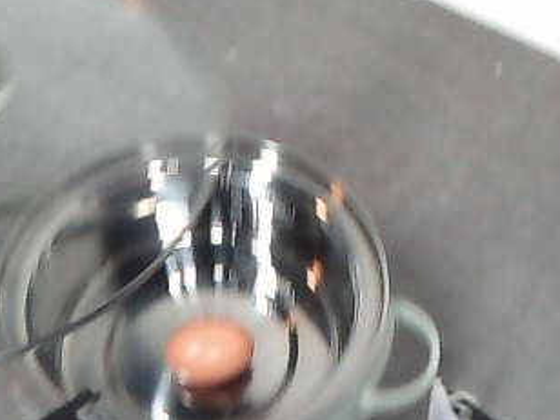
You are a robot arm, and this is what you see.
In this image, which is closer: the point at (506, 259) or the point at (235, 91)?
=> the point at (506, 259)
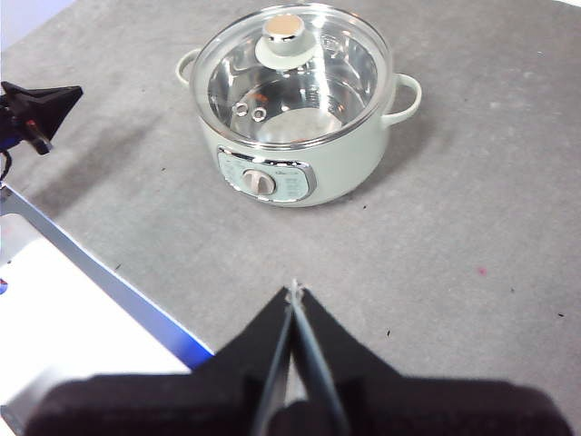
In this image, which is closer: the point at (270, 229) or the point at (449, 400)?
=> the point at (449, 400)
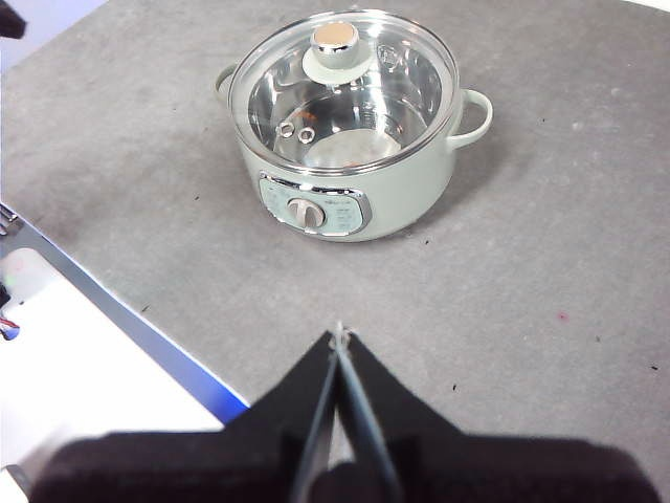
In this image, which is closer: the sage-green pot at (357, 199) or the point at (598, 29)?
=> the sage-green pot at (357, 199)
